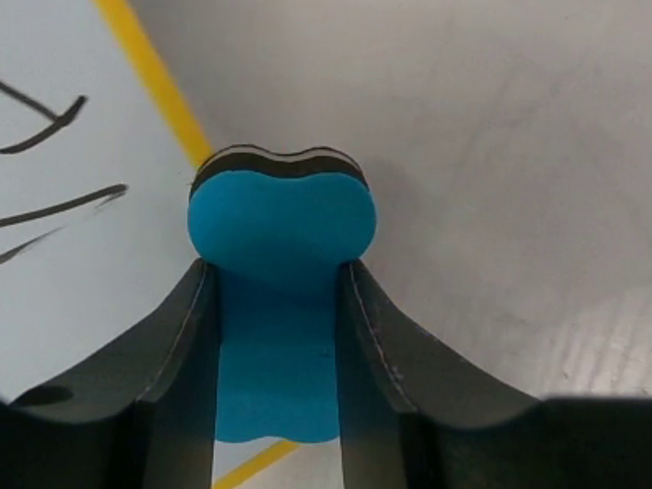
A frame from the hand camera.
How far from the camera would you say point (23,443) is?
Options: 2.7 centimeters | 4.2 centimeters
4.2 centimeters
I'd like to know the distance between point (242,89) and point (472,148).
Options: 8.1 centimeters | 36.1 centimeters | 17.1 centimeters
8.1 centimeters
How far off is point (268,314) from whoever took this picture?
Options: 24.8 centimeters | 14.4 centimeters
14.4 centimeters
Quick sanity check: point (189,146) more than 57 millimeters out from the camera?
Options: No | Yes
Yes
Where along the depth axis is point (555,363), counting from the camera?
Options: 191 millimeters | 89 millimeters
191 millimeters
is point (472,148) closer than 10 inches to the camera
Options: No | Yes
Yes
